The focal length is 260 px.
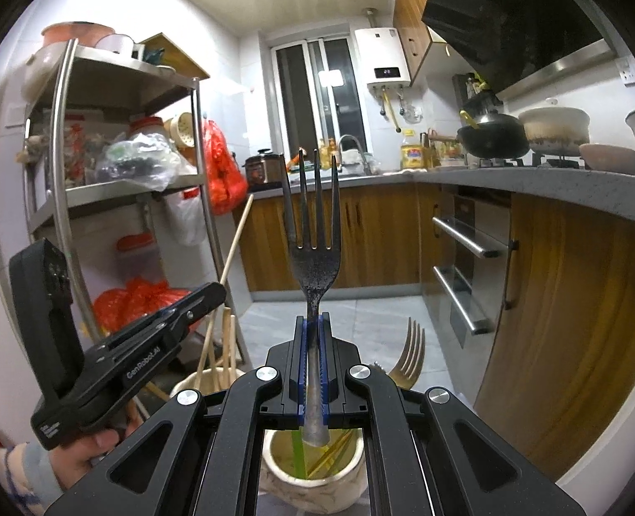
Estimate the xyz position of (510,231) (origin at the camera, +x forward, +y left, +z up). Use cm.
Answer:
(41.3, -39.5, 5.5)

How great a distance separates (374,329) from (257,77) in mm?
2118

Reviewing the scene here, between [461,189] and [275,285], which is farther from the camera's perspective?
[275,285]

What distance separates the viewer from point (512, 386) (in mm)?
363

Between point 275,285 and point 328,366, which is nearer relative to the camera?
point 328,366

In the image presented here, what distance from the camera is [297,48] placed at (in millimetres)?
1804

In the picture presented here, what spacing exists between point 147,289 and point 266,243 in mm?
1077

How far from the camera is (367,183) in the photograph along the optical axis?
4.714 ft

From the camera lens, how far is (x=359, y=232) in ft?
5.057

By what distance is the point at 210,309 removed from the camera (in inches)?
6.89

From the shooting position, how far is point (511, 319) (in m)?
0.411

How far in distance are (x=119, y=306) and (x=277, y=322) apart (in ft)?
3.473

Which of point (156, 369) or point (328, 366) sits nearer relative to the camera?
point (328, 366)

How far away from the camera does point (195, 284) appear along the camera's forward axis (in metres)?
1.224

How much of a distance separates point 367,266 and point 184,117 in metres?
1.387

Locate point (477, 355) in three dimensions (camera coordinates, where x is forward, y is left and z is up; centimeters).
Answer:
(59.2, -45.9, -27.8)

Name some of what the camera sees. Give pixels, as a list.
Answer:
- metal shelf rack [59,187]
- oven [463,252]
- dark metal fork [315,264]
- gold fork [409,352]

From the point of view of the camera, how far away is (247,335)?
143.2 cm
